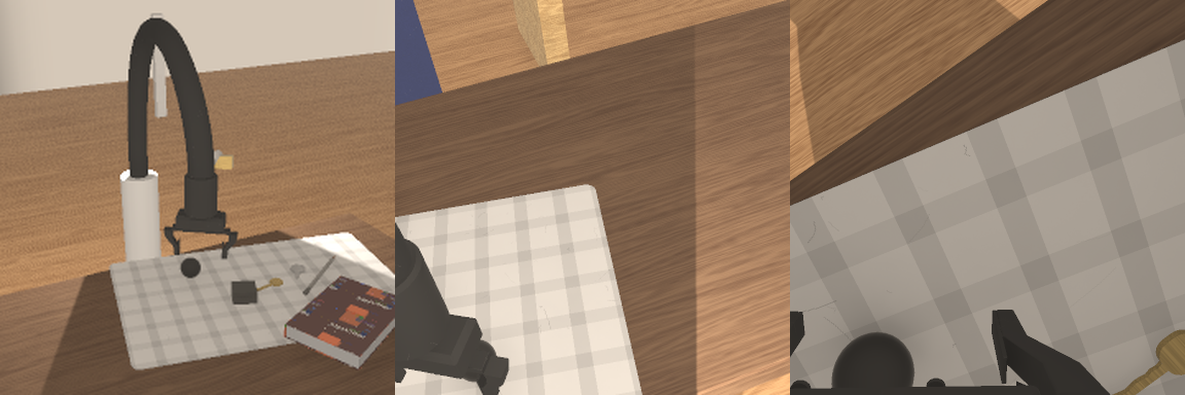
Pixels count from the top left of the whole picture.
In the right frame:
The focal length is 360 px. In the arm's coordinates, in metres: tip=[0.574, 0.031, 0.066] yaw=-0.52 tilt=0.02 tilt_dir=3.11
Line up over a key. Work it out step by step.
Key: pixel (1172, 359)
Where the gripper would land: (906, 291)
Offset right in the image ≈ 0.131 m
Offset up in the image ≈ -0.035 m
Image right, in the arm's axes = (cos(yaw), sin(yaw)) = (cos(-0.52), sin(-0.52)) = (0.868, -0.497)
Image up, in the arm's axes = (-sin(yaw), cos(yaw)) = (0.497, 0.868)
Move = offset right · image right + offset up · image up = 0.131 · (0.868, -0.497) + (-0.035) · (0.497, 0.868) = (0.096, -0.095) m
Goal = tip + move = (0.574, 0.031) + (0.096, -0.095) = (0.670, -0.064) m
Distance to move = √(0.096² + (-0.095)²) = 0.135 m
Lined up before moving (within 0.02 m)? 0.135 ≥ 0.02, so no
